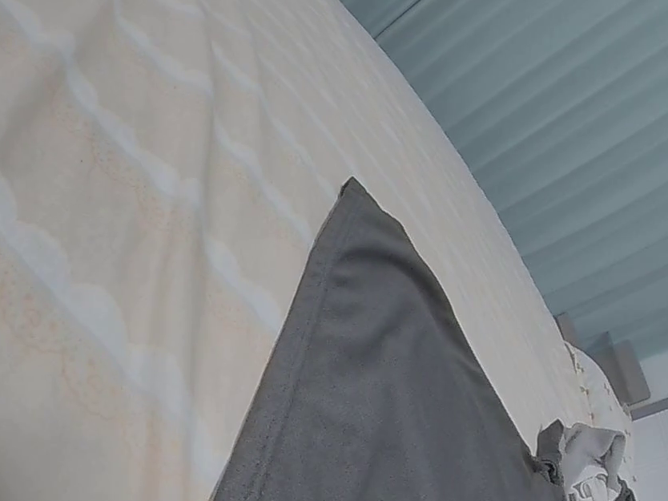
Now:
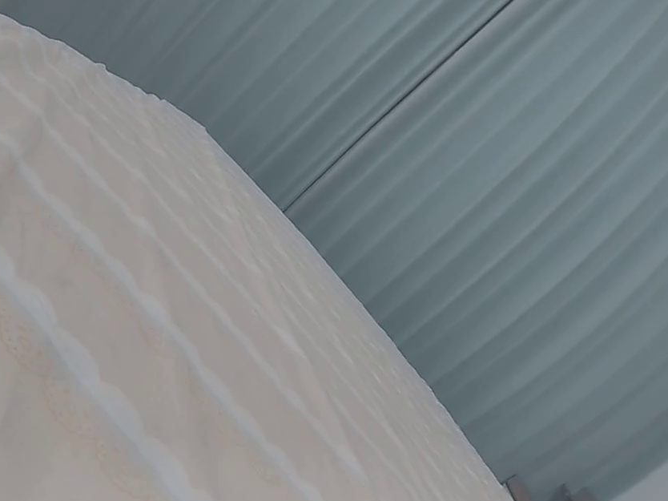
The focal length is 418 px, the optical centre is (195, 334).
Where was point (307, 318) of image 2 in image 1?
[396, 125]
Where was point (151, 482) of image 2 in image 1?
[343, 165]
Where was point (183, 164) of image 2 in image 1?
[301, 3]
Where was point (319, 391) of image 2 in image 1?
[405, 166]
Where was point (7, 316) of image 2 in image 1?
[281, 89]
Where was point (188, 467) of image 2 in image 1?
[354, 166]
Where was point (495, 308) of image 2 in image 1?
[560, 154]
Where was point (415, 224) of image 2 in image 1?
[494, 64]
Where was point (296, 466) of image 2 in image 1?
[396, 191]
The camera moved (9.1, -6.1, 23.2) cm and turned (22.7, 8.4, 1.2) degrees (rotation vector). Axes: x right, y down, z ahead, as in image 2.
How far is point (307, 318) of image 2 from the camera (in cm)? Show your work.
Same point in image 1: (396, 125)
Lens distortion: too large to triangulate
Depth ≈ 49.7 cm
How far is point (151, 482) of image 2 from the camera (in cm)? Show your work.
Same point in image 1: (343, 165)
Lens distortion: too large to triangulate
Depth ≈ 15.4 cm
